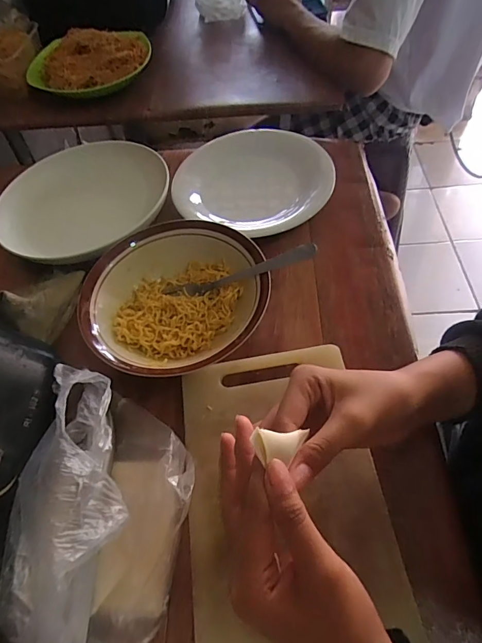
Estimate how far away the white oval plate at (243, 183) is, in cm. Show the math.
Edge pixels: (171, 185), (335, 185)
Actual size ≈ 20.4 cm
Size in pixels = 335 − 171 = 164 px
Focal length ≈ 410 px
Distance = focal length × actual size / size in pixels = 410 × 20.4 / 164 = 51.0 cm
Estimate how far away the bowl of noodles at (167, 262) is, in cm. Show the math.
Edge pixels: (78, 300), (269, 300)
Actual size ≈ 18.6 cm
Size in pixels = 269 − 78 = 191 px
Distance = focal length × actual size / size in pixels = 410 × 18.6 / 191 = 39.9 cm
